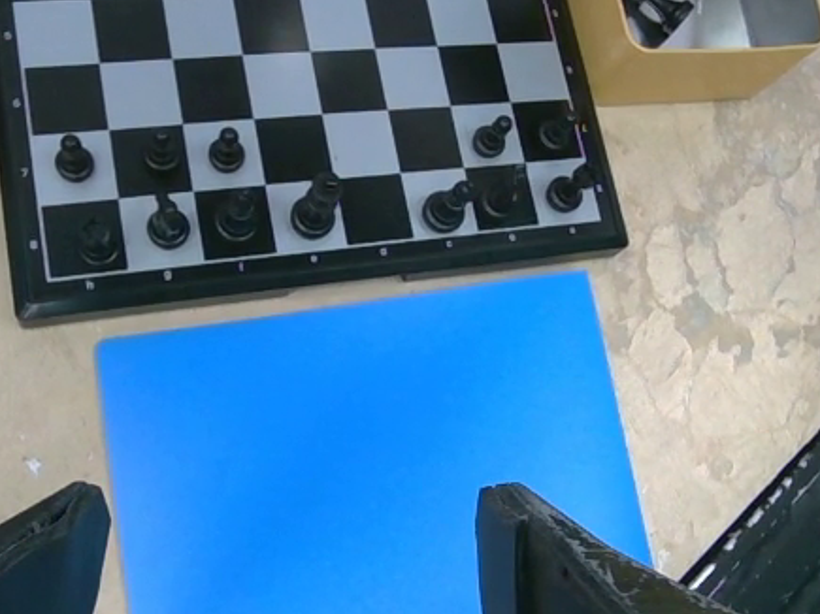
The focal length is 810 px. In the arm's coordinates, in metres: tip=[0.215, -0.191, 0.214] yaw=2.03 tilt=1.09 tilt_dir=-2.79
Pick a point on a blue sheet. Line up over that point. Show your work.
Blue sheet: at (311, 432)
Going straight down, the gripper lands at: (230, 540)
Error right in the image ≈ 0.033 m
Error up in the image ≈ 0.046 m
Image right, in the arm's axes = (cos(yaw), sin(yaw)) = (cos(2.03), sin(2.03)) = (-0.443, 0.896)
Image up, in the arm's axes = (-sin(yaw), cos(yaw)) = (-0.896, -0.443)
Move = error right · image right + error up · image up = 0.033 · (-0.443, 0.896) + 0.046 · (-0.896, -0.443) = (-0.056, 0.009) m
New position = tip + move = (0.215, -0.191) + (-0.056, 0.009) = (0.159, -0.182) m
Length of the move = √((-0.056)² + 0.009²) = 0.057 m
Already lined up (within 0.02 m)? 0.057 ≥ 0.02, so no
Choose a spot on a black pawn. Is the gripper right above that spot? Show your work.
Black pawn: at (74, 161)
Going straight down, the gripper lands at: (230, 540)
Error right in the image ≈ -0.071 m
Error up in the image ≈ 0.150 m
Image right, in the arm's axes = (cos(yaw), sin(yaw)) = (cos(2.03), sin(2.03)) = (-0.443, 0.896)
Image up, in the arm's axes = (-sin(yaw), cos(yaw)) = (-0.896, -0.443)
Move = error right · image right + error up · image up = -0.071 · (-0.443, 0.896) + 0.150 · (-0.896, -0.443) = (-0.103, -0.130) m
New position = tip + move = (0.215, -0.191) + (-0.103, -0.130) = (0.112, -0.321) m
Length of the move = √((-0.103)² + (-0.130)²) = 0.166 m
Lined up (within 0.02 m)? 0.166 ≥ 0.02, so no
